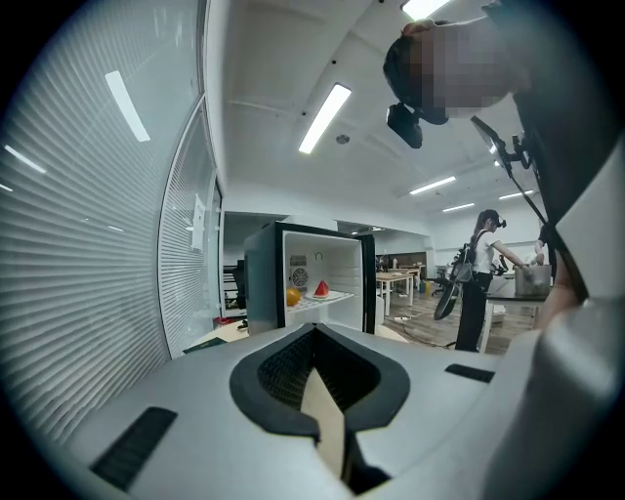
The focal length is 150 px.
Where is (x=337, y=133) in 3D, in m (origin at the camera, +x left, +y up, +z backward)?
(-0.480, 2.296, -2.356)

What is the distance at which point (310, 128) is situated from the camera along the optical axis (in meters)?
1.644

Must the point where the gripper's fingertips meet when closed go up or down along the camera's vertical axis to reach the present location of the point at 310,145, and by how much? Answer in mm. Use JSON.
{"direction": "up", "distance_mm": 1705}

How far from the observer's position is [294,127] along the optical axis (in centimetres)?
213.9

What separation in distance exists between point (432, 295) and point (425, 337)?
2808 mm

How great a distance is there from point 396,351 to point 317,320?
0.716 m

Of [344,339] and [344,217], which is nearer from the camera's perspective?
[344,339]

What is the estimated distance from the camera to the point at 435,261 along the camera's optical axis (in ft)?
16.044

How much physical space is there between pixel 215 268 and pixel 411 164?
496.1 cm

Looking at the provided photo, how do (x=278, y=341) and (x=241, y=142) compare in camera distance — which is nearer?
(x=278, y=341)

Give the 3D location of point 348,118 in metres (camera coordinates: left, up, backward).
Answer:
(-0.631, 2.372, -2.035)

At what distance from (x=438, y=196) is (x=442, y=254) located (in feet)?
7.404

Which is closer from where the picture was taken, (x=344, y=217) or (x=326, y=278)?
(x=326, y=278)

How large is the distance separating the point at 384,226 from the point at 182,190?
4709 mm

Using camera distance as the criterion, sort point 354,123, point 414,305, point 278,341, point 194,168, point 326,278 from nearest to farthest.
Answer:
point 278,341 → point 326,278 → point 194,168 → point 354,123 → point 414,305

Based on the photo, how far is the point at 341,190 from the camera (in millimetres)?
3689

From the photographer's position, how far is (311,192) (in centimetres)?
332.5

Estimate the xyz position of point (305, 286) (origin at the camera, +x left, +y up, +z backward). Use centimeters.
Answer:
(3.3, -15.7, -68.0)

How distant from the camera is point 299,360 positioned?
8.6 cm

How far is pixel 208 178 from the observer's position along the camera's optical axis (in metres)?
1.451

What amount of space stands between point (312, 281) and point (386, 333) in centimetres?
47.1

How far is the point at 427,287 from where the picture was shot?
3.924 m

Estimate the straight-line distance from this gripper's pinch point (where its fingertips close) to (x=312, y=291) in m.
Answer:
0.610

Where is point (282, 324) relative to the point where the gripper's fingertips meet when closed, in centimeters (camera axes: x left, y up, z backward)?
(8.7, -13.9, -25.9)

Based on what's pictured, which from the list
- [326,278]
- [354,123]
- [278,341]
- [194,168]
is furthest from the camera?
[354,123]

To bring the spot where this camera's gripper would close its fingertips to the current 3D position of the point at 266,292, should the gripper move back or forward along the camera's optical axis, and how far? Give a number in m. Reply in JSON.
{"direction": "forward", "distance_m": 0.312}

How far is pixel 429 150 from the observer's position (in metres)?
2.497
